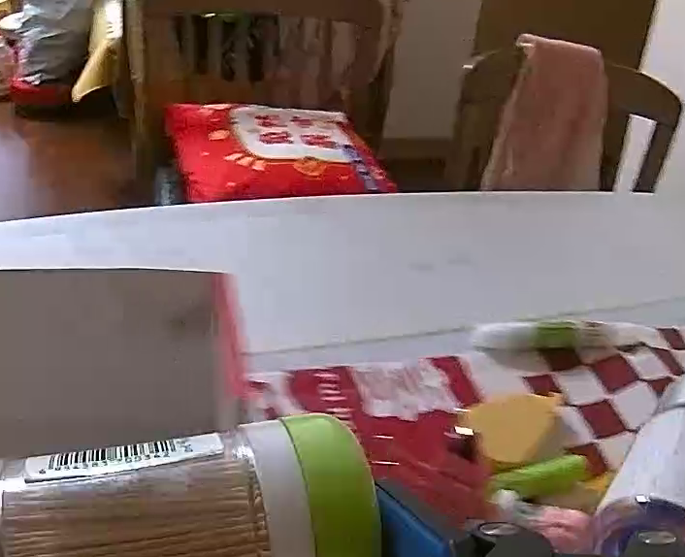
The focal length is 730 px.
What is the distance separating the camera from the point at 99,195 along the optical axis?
1961 mm

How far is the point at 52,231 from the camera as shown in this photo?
0.531 m

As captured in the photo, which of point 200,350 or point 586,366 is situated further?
point 586,366

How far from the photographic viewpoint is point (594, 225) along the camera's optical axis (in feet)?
2.263

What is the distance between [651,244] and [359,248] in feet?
1.040

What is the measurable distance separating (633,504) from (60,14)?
2.413 metres

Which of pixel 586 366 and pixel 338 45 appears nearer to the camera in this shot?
pixel 586 366

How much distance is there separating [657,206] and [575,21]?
190.4cm

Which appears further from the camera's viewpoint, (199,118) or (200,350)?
(199,118)

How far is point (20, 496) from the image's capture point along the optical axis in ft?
0.372

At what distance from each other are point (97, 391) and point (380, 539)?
0.270m

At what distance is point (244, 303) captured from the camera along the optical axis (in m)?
0.500

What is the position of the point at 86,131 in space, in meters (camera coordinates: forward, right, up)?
(2.272, -0.829, 0.497)

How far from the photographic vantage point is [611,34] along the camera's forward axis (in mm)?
2496

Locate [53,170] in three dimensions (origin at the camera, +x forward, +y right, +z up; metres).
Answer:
(2.049, -0.854, 0.335)

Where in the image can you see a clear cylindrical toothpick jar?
(156, 538)

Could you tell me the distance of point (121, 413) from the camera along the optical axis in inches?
14.84

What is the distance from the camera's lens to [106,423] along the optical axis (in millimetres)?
378
